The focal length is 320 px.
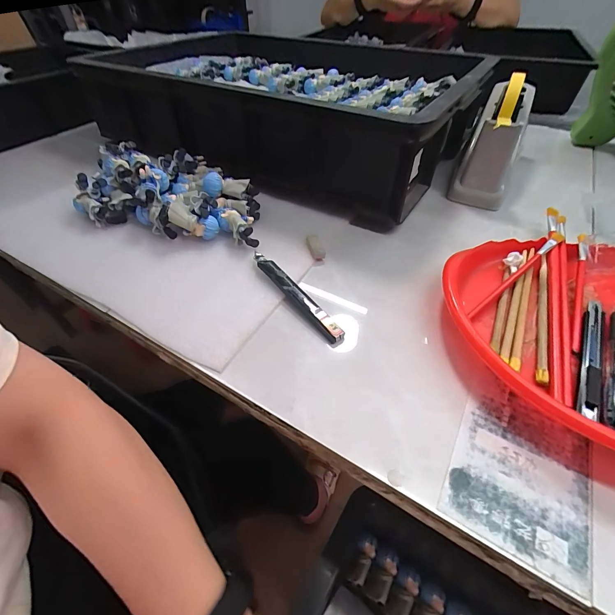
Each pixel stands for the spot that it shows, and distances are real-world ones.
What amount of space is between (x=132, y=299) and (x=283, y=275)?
15.0cm

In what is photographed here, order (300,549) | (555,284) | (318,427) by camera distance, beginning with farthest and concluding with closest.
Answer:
(300,549) → (555,284) → (318,427)

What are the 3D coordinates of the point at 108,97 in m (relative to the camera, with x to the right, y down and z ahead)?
(-0.317, -0.335, 0.506)

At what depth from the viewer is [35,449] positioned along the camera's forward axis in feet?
0.682

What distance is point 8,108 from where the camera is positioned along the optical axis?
53.6cm

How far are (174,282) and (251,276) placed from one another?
80mm

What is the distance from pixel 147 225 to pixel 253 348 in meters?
0.236

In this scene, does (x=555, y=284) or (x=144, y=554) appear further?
(x=555, y=284)

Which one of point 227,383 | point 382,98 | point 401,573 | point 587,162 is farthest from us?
point 587,162

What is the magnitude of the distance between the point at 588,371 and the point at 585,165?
1.625ft

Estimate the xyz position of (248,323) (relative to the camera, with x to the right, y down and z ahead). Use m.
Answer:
(-0.055, 0.015, 0.294)

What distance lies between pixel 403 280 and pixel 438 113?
0.168 m

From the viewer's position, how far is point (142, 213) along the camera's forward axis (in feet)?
1.244

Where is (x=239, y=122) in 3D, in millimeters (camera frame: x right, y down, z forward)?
(-87, -238, 408)

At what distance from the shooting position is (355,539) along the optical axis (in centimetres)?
37.7

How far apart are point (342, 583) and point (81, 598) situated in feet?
0.856

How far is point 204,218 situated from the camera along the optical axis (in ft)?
1.180

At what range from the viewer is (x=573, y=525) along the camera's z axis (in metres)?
0.188

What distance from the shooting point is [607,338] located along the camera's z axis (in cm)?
26.2

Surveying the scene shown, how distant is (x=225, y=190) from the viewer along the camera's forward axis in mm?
388

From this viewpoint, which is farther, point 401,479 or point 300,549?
point 300,549

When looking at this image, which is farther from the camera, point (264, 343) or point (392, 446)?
point (264, 343)

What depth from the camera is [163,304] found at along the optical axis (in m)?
0.310
